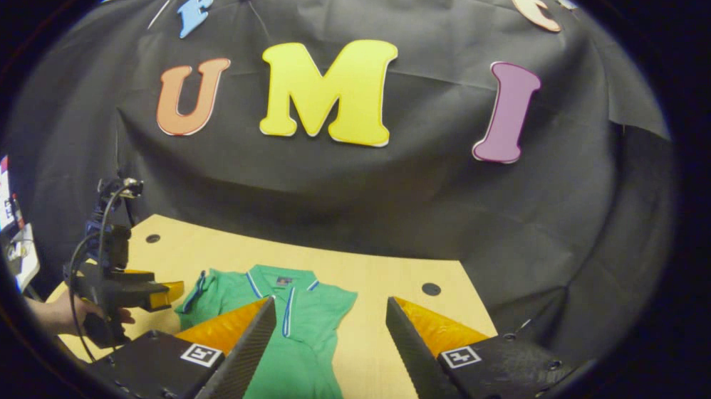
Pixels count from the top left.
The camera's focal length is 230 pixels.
- From where this photo was taken, how far away is the point at (332,200)?
- 62.8 cm.
- Identify the one closer to the camera: the point at (422,153) or the point at (158,206).
- The point at (422,153) is in front.
- Depth of the point at (153,201) minus depth of the point at (377,301)?
- Close to 19.7 cm.
